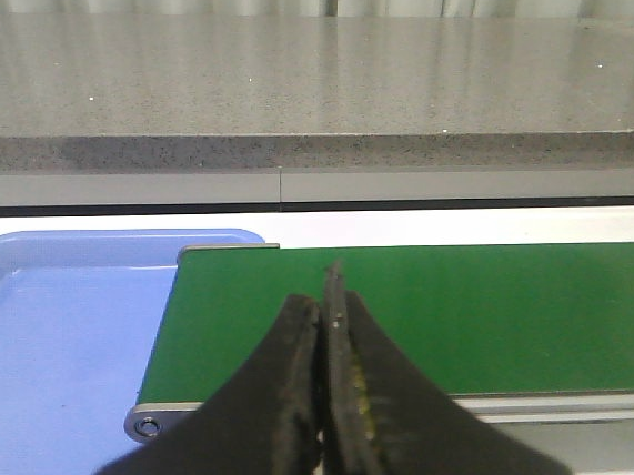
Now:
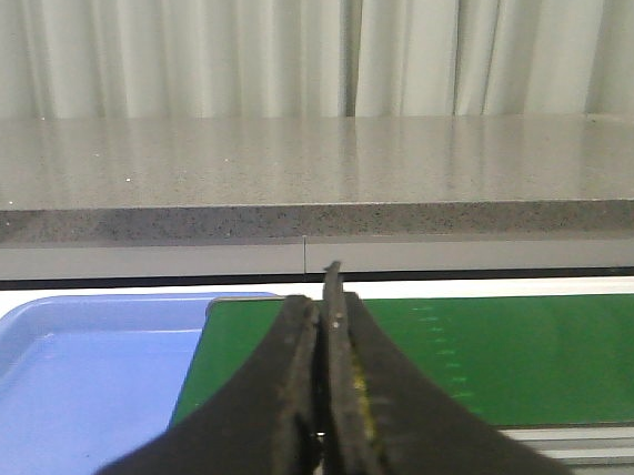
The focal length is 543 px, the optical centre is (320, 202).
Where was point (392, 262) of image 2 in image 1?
[369, 192]
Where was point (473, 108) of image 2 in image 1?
[463, 8]
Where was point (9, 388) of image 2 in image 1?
out of view
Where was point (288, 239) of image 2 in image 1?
[262, 169]
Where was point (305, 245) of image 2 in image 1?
[280, 175]
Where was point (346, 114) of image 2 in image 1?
[328, 14]
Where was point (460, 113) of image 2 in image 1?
[448, 15]
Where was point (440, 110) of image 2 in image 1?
[427, 10]
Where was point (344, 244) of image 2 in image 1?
[321, 175]
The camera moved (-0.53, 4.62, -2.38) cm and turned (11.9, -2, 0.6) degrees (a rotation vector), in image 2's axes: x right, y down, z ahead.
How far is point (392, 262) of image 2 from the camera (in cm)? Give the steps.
In image 1: (369, 192)
Lens distortion: small
With the camera's turn undone = (369, 192) rotated by (-11.9, 2, -0.6) degrees = (390, 306)
Disparity in y = 306 − 262 = 44 px
Pixels from centre = 306 − 202 = 104 px
Depth = (focal length × move down − pixels from centre × move ahead) ÷ disparity = (543 × 4.62 − 104 × (-2.38)) ÷ 44 = (2508.66 − (-247.52)) ÷ 44 = 2756.18 ÷ 44 = 62.6 cm
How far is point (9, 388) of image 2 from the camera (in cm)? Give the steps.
In image 1: out of view, so can't triangulate
Depth by eye ≈ 44.1 cm
